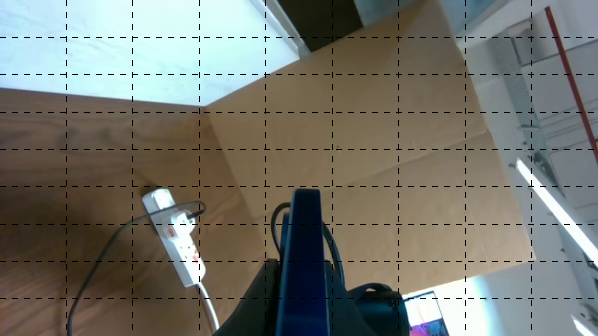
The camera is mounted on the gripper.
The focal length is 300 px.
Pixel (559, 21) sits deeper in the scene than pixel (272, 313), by 2326 mm.
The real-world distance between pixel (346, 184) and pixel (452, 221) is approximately 332 mm.
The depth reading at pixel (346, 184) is 948 mm.
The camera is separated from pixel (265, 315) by 61 mm.
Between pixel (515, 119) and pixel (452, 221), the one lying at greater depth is pixel (515, 119).
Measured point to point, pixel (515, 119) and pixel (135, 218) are 3533 mm apart.
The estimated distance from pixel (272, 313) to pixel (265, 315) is 5 mm.
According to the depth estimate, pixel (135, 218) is 561 mm from the camera.
